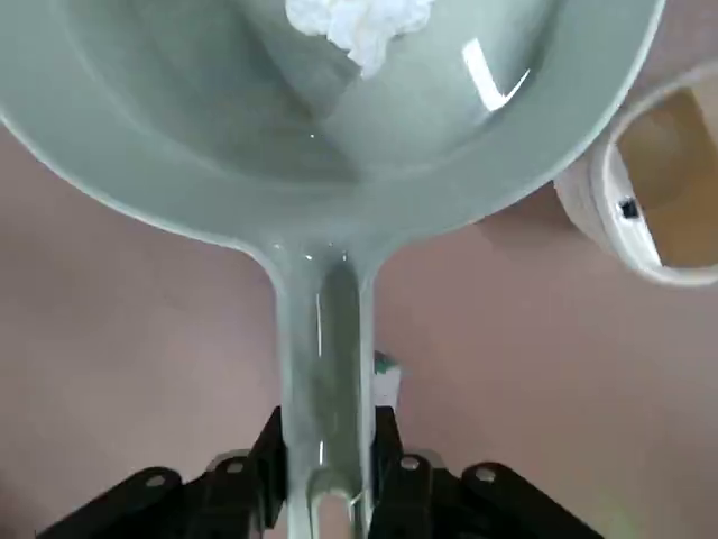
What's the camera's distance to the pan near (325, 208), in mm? 159 mm
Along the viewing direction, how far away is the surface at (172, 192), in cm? 15.0 cm
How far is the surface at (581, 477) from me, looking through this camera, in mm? 478 mm
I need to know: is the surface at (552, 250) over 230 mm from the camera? yep
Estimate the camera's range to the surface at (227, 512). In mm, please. 83 mm
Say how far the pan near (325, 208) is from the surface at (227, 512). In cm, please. 10.4 cm
